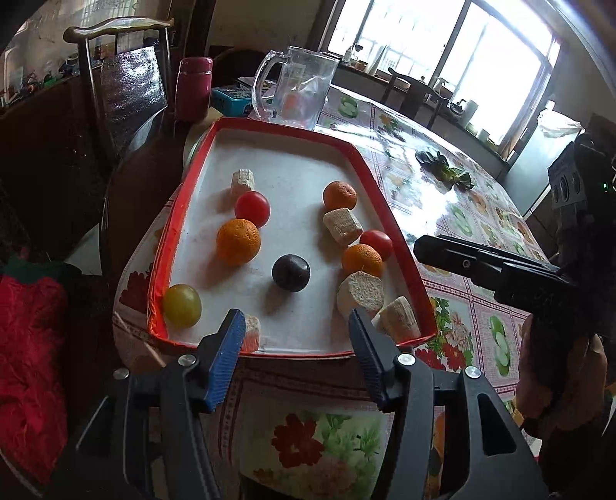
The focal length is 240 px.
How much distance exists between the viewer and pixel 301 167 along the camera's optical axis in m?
0.294

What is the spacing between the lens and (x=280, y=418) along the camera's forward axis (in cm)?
12.4

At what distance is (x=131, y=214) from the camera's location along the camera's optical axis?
0.217 metres

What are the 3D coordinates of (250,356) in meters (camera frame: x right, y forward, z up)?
(-0.024, 0.113, -0.054)

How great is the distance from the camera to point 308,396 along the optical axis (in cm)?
13.5

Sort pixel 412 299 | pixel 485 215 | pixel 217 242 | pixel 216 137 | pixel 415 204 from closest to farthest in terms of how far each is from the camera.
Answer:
pixel 217 242 → pixel 412 299 → pixel 216 137 → pixel 415 204 → pixel 485 215

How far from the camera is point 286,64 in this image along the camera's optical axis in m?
0.256

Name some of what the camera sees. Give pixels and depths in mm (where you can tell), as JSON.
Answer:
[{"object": "pale foam cylinder", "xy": [243, 182], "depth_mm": 211}, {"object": "dark plum", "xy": [290, 272], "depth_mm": 167}, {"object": "red tomato", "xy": [251, 209], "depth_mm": 190}, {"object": "tray", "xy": [181, 214], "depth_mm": 174}, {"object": "yellow-green fruit", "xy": [181, 306], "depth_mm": 129}, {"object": "clear glass mug", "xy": [295, 90]}]

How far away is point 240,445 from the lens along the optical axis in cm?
11.5

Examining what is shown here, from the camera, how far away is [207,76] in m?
0.328

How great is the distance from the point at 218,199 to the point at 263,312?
0.122 m

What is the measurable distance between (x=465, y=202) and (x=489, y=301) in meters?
0.276

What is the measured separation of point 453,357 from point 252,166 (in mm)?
306

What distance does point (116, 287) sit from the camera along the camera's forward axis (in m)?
0.165

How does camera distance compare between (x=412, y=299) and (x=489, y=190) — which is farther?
(x=489, y=190)

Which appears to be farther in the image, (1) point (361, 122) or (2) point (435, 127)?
(2) point (435, 127)

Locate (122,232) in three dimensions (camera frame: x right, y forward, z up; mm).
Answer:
(-183, 200, 21)

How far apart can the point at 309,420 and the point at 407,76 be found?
1.735 m
